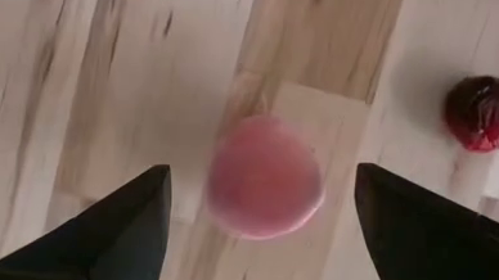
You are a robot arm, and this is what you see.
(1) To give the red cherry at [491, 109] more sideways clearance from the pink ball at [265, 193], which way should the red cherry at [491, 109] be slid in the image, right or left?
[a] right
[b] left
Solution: [a] right
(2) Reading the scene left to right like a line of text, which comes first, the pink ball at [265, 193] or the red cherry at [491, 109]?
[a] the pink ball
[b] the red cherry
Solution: [a] the pink ball
